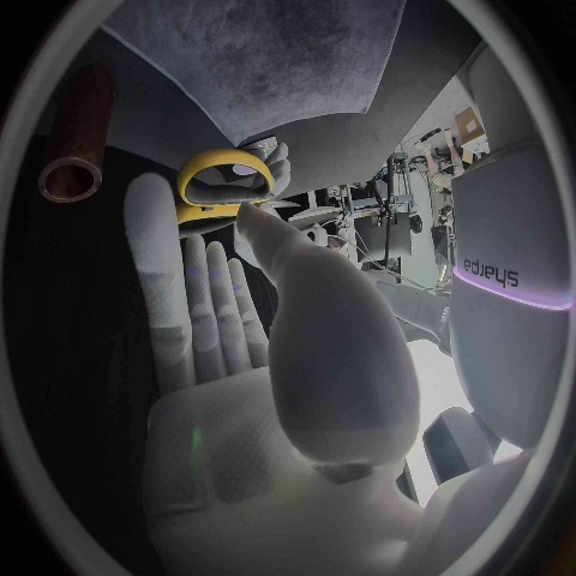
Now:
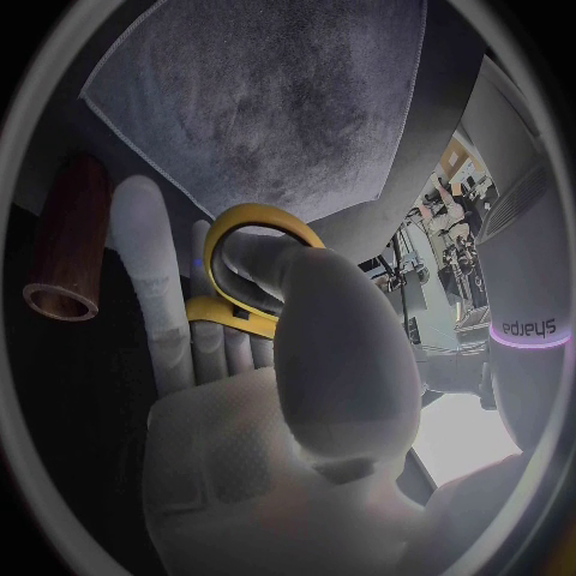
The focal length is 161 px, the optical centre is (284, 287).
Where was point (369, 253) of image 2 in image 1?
[358, 174]
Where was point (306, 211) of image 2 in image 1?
[291, 109]
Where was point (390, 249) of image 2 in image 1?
[384, 182]
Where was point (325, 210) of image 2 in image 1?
[310, 111]
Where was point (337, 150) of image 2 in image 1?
[320, 55]
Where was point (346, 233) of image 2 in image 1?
[333, 142]
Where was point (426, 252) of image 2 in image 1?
[423, 203]
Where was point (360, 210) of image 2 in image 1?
[347, 121]
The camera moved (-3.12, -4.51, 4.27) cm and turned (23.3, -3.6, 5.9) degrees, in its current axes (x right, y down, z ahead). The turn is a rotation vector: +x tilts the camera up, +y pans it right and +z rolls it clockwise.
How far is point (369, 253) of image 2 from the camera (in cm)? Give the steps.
In image 1: (358, 174)
Lens distortion: too large to triangulate
Depth by eye ≈ 59.8 cm
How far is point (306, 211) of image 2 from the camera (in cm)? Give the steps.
In image 1: (291, 109)
Lens distortion: too large to triangulate
Depth by eye ≈ 27.1 cm
